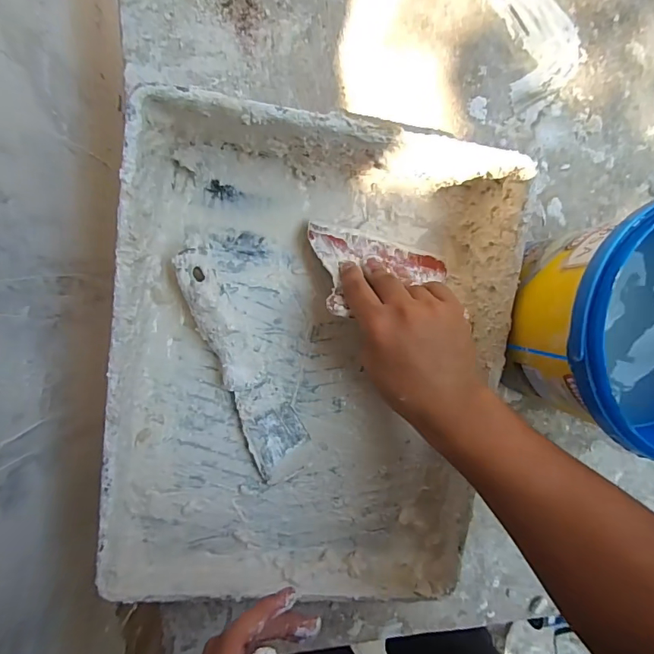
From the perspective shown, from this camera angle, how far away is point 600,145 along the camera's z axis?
0.422 m

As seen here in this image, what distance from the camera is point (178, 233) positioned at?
0.357 meters

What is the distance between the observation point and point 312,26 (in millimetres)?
379

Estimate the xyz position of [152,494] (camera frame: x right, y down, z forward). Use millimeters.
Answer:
(-135, 129, 351)

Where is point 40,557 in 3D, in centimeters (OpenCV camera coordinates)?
(-24.1, 19.4, 38.1)

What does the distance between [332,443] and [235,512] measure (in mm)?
94

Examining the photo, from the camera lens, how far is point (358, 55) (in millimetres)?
386

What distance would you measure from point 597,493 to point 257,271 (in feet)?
0.884

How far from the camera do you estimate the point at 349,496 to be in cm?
38.0

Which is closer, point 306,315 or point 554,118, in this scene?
point 306,315

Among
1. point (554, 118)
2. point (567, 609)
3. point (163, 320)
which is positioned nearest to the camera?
point (567, 609)

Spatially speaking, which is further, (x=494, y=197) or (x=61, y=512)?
(x=61, y=512)

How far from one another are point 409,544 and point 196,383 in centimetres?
23.1

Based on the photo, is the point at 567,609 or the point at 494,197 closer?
the point at 567,609

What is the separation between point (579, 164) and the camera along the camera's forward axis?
0.420 meters

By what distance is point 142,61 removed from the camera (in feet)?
1.185

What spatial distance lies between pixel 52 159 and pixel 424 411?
1.214 feet

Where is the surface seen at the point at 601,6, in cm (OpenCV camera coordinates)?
(24.5, -28.6, 41.2)

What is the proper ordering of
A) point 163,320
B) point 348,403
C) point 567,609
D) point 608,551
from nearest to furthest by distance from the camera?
point 608,551
point 567,609
point 163,320
point 348,403

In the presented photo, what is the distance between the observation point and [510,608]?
1.405 ft

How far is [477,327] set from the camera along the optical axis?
369 millimetres

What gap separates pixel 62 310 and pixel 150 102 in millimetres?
219

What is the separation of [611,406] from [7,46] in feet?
1.544
